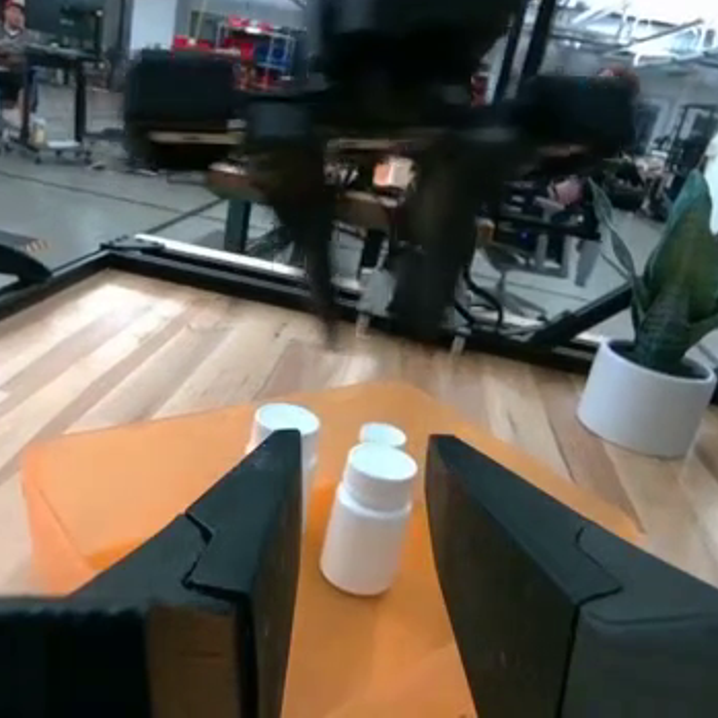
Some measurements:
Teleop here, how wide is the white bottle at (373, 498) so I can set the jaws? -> 39mm
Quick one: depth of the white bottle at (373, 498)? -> 336mm
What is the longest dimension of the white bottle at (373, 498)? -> 80mm
